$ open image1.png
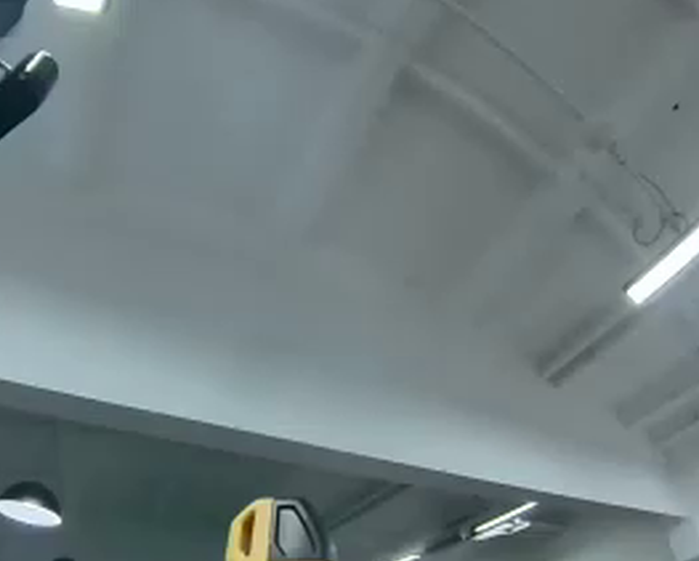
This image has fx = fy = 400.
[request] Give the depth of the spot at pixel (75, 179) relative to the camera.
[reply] Looks like 2.47 m.
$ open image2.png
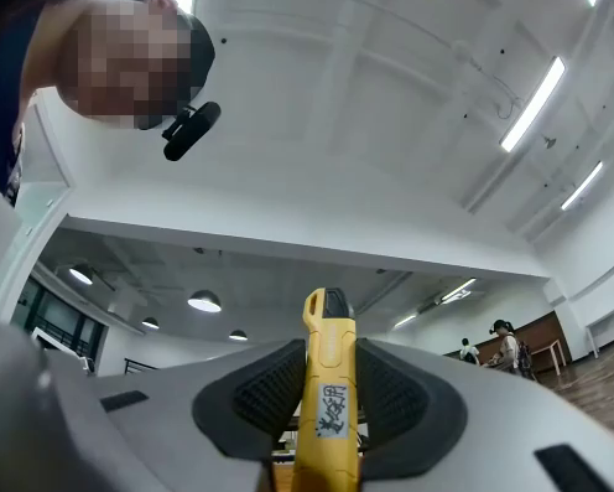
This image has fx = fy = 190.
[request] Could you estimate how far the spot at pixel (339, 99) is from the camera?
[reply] The camera is 1.99 m from the spot at pixel (339, 99).
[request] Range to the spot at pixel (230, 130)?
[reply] Around 2.30 m.
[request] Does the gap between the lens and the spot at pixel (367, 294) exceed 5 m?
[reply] Yes.
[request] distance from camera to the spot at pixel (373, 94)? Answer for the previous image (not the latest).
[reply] 2.60 m from the camera.
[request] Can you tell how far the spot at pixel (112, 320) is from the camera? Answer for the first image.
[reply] About 1.84 m.
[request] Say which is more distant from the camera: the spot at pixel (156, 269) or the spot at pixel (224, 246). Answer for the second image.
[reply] I'd go with the spot at pixel (156, 269).
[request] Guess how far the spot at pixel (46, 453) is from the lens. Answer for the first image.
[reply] Depth: 4.04 m.
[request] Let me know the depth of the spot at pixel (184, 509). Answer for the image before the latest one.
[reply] Looks like 5.37 m.
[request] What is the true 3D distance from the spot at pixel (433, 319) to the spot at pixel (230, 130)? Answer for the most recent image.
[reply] I get 8.42 m.
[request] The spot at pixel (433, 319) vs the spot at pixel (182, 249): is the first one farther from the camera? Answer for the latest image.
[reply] Yes.
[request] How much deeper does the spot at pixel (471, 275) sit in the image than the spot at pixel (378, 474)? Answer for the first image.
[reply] My estimate is 1.26 m.
